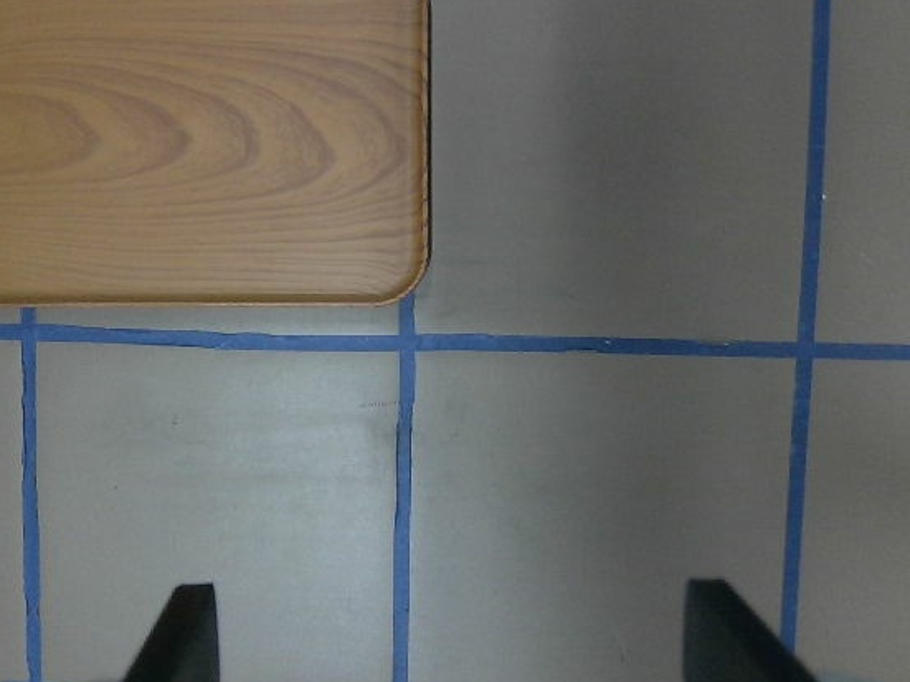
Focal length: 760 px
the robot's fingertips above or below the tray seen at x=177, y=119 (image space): below
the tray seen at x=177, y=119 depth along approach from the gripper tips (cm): 33
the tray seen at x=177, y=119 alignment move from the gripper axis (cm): left 14 / up 15
